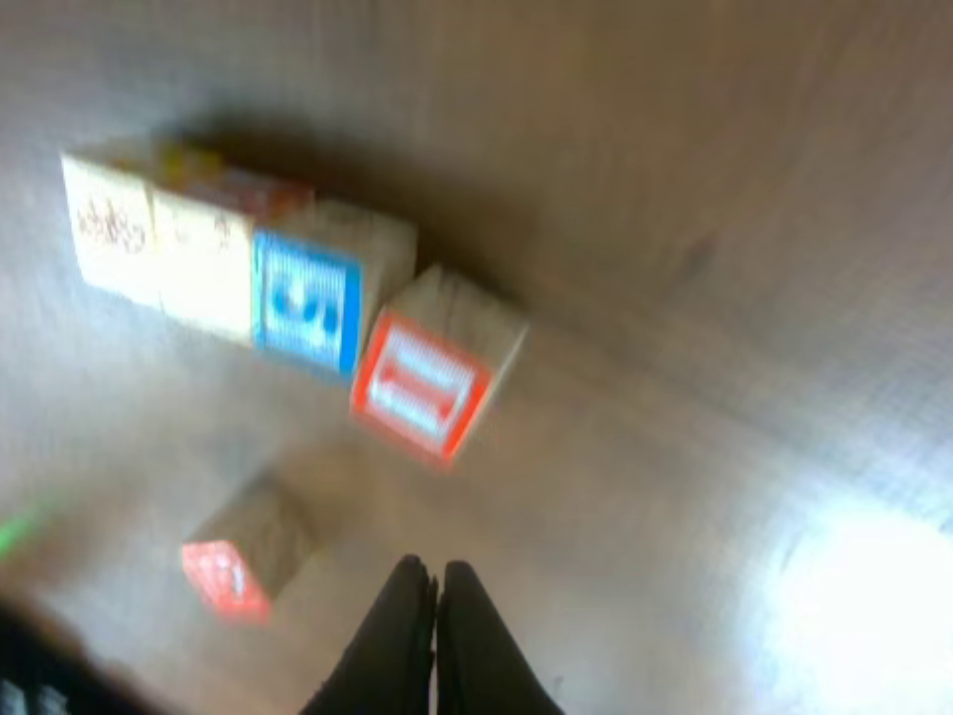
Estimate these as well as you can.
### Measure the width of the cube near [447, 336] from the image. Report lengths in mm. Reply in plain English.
For the cube near [447, 336], the width is 31 millimetres.

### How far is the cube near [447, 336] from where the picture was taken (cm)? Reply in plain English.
Looking through the camera, the cube near [447, 336] is about 14.8 centimetres away.

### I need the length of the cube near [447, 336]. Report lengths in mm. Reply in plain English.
At its longest, the cube near [447, 336] measures roughly 44 millimetres.

